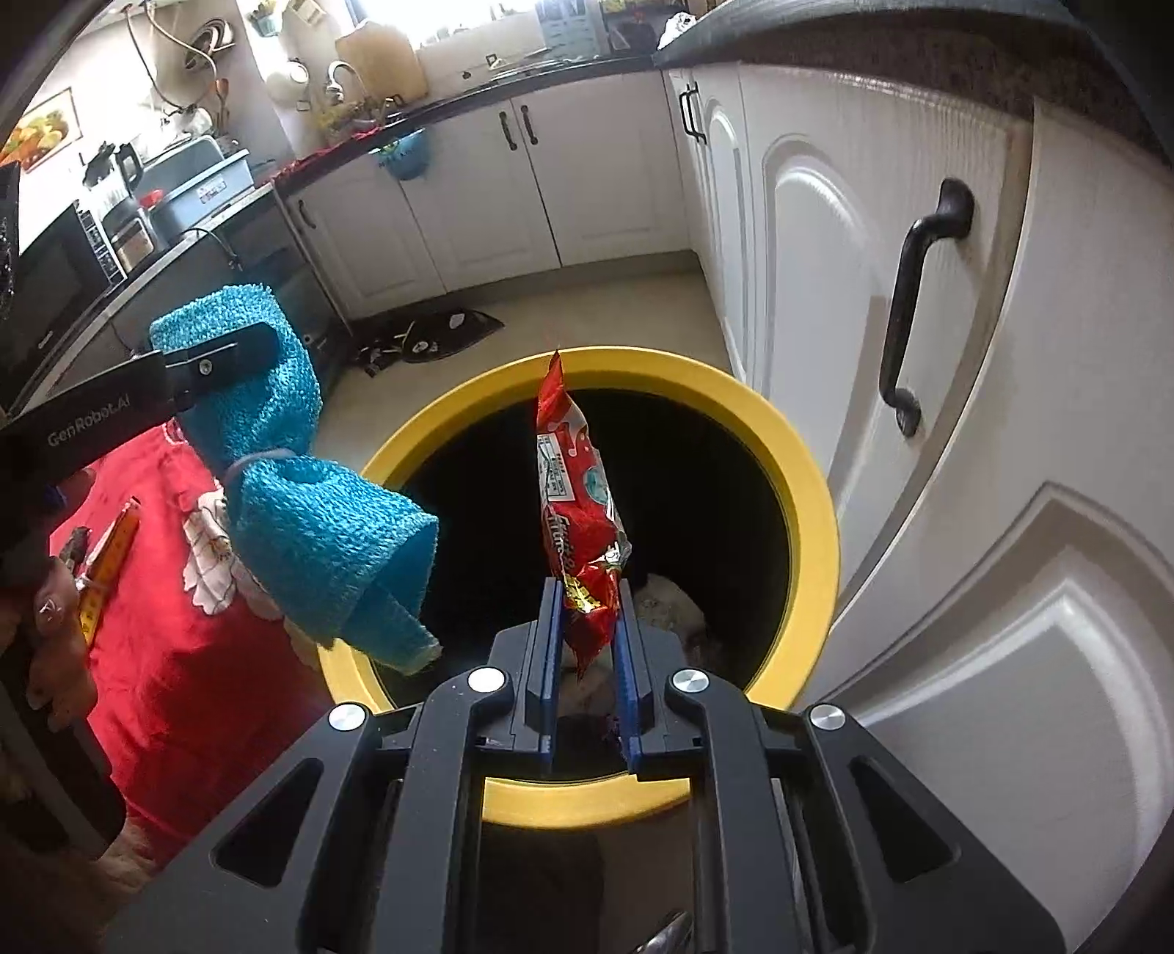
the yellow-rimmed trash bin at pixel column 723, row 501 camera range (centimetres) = 27.7
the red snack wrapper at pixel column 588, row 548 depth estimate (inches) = 5.2
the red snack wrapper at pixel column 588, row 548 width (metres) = 0.023
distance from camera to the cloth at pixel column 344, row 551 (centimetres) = 10.7
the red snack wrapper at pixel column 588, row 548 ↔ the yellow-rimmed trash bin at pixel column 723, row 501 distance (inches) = 6.7
